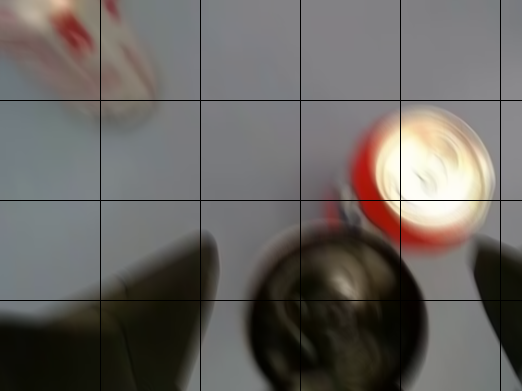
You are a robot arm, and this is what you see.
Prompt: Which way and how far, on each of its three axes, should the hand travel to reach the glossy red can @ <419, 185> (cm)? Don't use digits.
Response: Three centimetres to the right, one centimetre up and five centimetres forward.

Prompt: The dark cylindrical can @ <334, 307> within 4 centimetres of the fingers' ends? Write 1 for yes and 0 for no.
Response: 1

